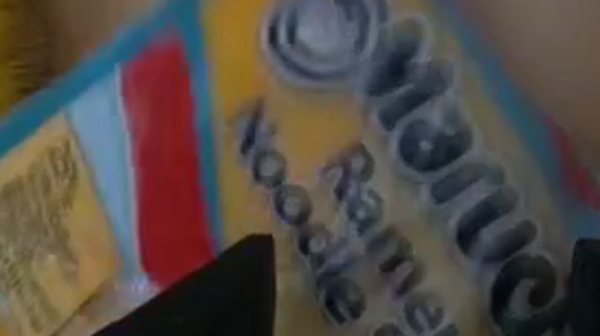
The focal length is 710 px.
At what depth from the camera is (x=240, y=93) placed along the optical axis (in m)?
0.13

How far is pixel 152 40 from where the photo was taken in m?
0.13

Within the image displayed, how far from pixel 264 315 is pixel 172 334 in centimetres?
2.7

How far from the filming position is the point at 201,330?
74 mm

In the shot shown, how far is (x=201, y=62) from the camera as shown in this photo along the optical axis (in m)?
0.13

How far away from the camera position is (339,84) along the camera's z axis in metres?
0.12

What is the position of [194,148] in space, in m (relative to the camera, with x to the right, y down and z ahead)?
(-0.018, -0.004, 0.129)

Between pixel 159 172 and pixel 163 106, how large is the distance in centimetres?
1.2

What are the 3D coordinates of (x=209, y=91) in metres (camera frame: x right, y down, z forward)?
(-0.016, -0.014, 0.128)

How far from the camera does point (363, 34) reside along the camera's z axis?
11.9 cm

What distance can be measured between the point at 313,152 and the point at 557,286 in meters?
0.04

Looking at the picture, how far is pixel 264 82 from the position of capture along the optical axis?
124mm

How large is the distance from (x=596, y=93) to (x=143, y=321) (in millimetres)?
92

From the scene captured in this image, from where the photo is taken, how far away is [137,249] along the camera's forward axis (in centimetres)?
13.3

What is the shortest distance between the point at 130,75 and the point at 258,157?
0.102ft

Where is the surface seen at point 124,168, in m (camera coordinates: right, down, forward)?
(-0.032, 0.000, 0.134)

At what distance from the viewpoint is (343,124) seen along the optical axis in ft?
0.39

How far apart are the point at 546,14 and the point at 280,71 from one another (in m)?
0.05
